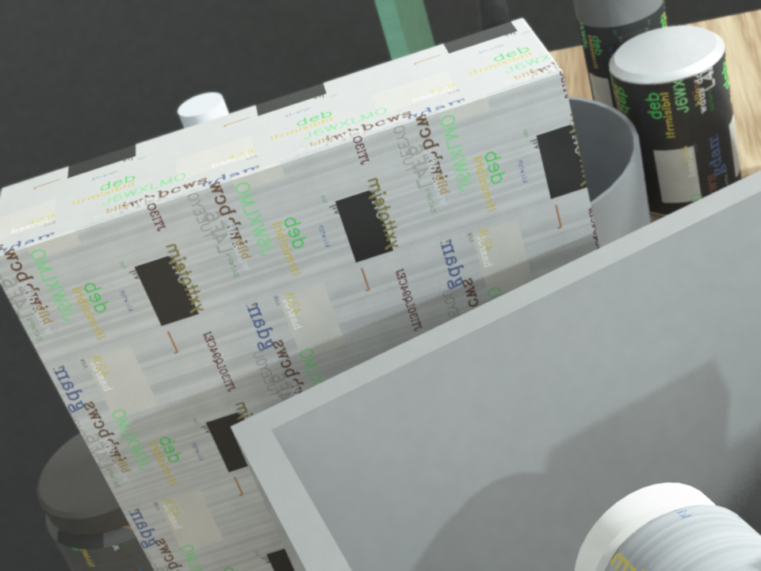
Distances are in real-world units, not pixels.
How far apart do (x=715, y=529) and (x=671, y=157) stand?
469 mm

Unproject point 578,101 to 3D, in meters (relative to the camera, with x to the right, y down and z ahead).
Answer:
(0.130, -0.121, 0.834)

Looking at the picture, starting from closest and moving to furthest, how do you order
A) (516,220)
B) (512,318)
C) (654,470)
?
1. (512,318)
2. (516,220)
3. (654,470)

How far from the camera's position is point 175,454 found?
0.52 meters

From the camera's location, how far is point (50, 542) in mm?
2149

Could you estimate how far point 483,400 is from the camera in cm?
46.7

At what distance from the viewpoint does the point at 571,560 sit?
523 millimetres

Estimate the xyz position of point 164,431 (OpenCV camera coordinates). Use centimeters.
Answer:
(-8.7, 5.9, 51.2)

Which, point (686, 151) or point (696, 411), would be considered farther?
point (686, 151)

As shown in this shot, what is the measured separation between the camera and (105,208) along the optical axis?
466 millimetres

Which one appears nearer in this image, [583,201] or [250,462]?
[250,462]

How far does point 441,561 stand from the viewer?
1.624 ft

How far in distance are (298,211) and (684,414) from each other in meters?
0.18

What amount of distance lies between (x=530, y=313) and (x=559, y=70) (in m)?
0.09

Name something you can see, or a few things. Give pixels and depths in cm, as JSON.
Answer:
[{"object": "can", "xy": [678, 113], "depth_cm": 81.1}]

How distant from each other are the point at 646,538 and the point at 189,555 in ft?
0.74

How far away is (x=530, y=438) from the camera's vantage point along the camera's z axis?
19.06 inches

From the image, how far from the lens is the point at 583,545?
16.69 inches
